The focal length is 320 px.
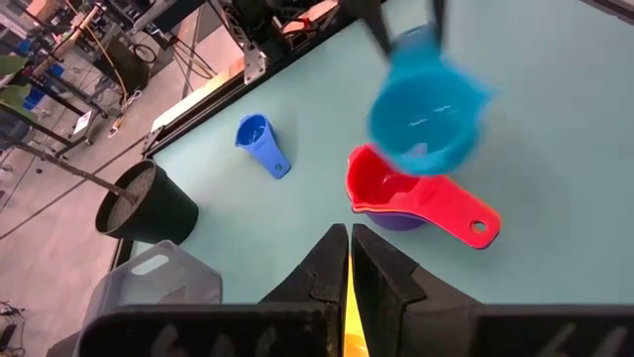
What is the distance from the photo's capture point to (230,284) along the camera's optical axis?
389 millimetres

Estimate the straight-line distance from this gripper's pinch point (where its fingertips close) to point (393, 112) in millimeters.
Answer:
128

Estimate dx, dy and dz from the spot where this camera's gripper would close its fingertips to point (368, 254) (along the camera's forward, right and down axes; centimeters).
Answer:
(-2.8, 0.2, -0.1)

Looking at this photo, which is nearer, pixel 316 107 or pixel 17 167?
pixel 316 107

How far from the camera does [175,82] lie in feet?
11.964

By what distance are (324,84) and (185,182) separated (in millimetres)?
295

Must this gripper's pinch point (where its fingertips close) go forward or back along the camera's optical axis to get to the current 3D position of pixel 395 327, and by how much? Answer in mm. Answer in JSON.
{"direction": "back", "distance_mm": 48}

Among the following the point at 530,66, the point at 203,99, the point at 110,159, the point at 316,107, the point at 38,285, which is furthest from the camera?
the point at 110,159

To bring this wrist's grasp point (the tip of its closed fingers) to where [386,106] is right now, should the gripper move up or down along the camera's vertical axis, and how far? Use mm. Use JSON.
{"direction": "up", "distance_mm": 69}

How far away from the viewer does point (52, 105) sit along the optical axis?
429.9cm

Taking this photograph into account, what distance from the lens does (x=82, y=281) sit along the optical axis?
96.61 inches

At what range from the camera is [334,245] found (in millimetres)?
86

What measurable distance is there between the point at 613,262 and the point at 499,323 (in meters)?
0.257

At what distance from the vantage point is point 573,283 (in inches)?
8.69

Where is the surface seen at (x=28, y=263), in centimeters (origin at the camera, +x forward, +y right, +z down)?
(317.1, -290.8, 81.2)

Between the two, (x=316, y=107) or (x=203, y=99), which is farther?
(x=203, y=99)

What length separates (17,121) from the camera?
391.3 centimetres

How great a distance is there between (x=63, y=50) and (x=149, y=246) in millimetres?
4521

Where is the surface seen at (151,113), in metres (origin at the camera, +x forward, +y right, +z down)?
(3.551, -1.877, -0.758)

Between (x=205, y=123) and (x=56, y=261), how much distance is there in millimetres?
3204

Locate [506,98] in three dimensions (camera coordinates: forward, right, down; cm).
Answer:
(32.5, 19.1, -8.5)

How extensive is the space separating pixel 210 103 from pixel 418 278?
0.687 m

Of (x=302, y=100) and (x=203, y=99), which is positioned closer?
(x=302, y=100)

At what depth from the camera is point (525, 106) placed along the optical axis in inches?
12.18

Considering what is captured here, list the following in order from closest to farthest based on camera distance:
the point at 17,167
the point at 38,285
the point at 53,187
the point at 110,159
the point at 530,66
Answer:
1. the point at 530,66
2. the point at 38,285
3. the point at 110,159
4. the point at 53,187
5. the point at 17,167

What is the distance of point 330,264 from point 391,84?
0.545 feet

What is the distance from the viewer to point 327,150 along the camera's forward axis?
0.424 m
